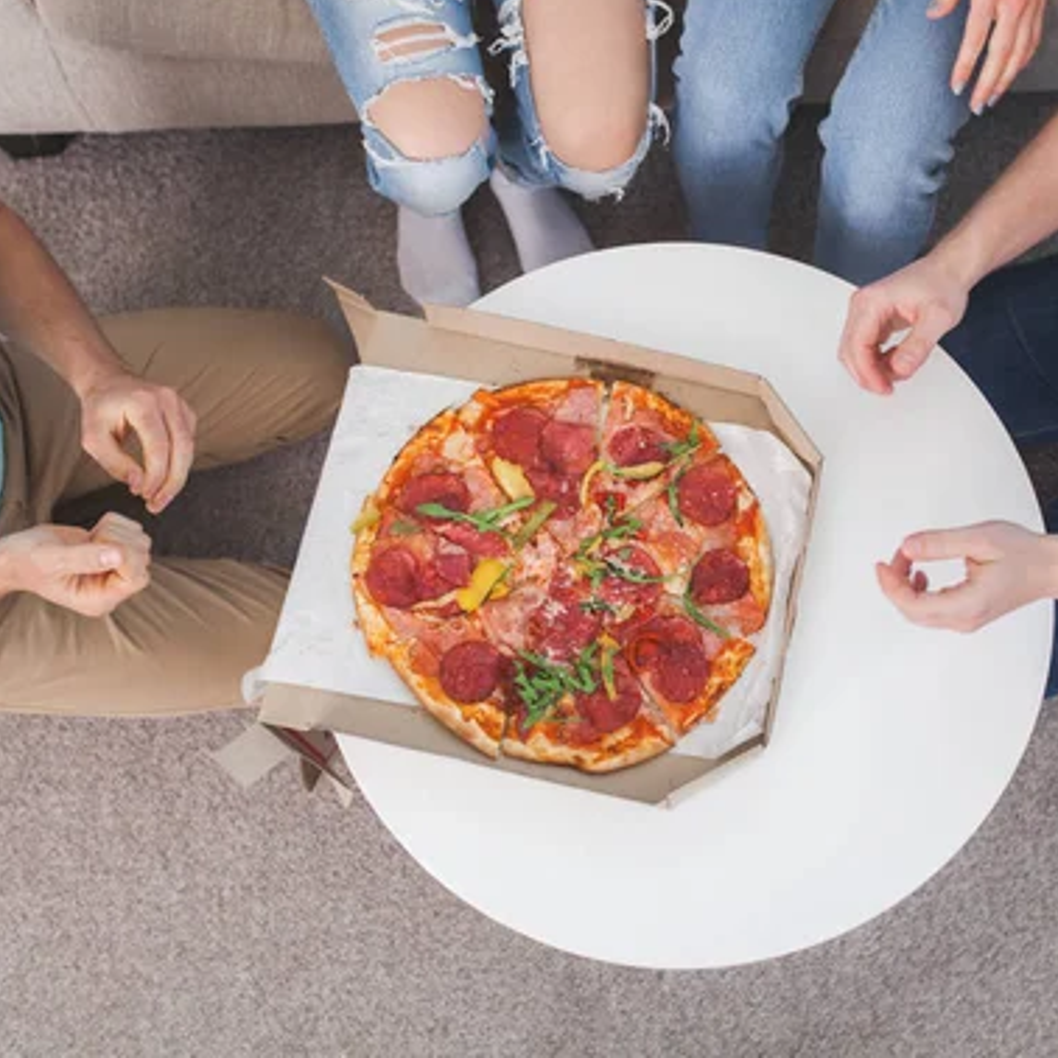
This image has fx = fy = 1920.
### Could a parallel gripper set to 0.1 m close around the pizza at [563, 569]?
No

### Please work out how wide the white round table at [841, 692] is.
Roughly 0.54 m

